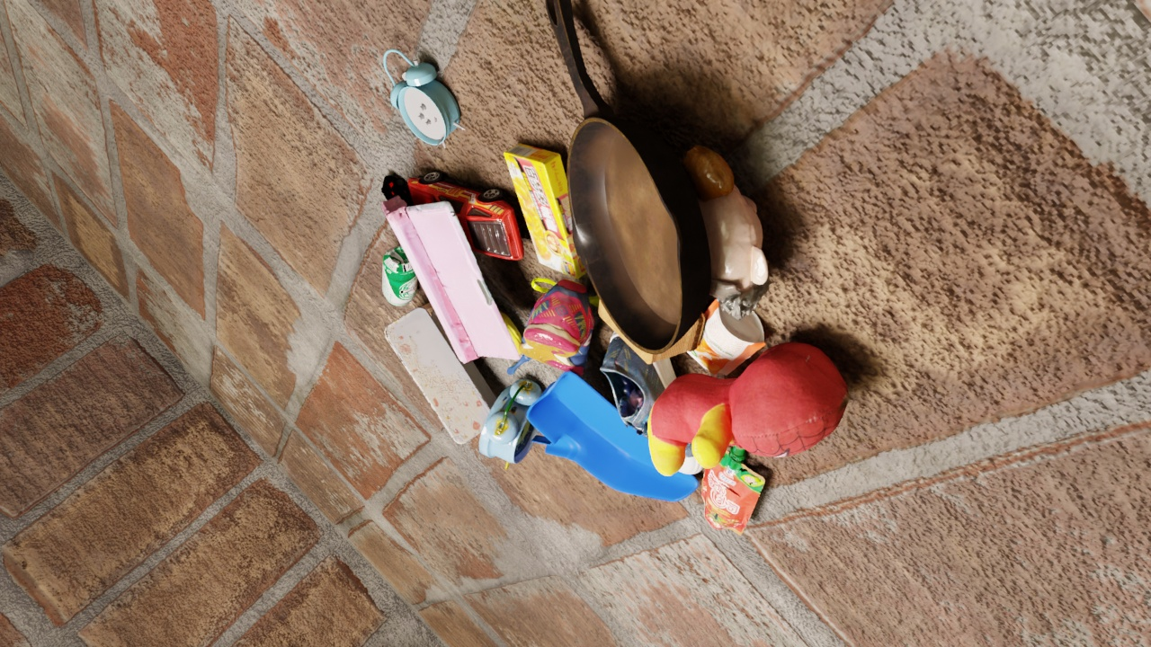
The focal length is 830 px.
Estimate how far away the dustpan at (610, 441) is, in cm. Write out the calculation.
Edge pixels: (550, 385), (681, 500)
Real size across the view ≈ 24.5 cm
Size in the image = sqrt((681 - 550)^2 + (500 - 385)^2) = 174 px
Depth = focal length * real size / size in the image = 830 * 24.5 / 174 = 116.9 cm
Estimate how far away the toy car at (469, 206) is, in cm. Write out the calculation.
Edge pixels: (416, 177), (522, 258)
Real size across the view ≈ 17.0 cm
Size in the image = sqrt((522 - 416)^2 + (258 - 177)^2) = 133 px
Depth = focal length * real size / size in the image = 830 * 17.0 / 133 = 106.1 cm
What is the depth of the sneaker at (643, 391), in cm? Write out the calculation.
Edge pixels: (613, 333), (699, 472)
Real size across the view ≈ 19.6 cm
Size in the image = sqrt((699 - 613)^2 + (472 - 333)^2) = 163 px
Depth = focal length * real size / size in the image = 830 * 19.6 / 163 = 99.8 cm
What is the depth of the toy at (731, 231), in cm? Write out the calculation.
Edge pixels: (707, 147), (744, 317)
Real size across the view ≈ 16.0 cm
Size in the image = sqrt((744 - 707)^2 + (317 - 147)^2) = 174 px
Depth = focal length * real size / size in the image = 830 * 16.0 / 174 = 76.3 cm
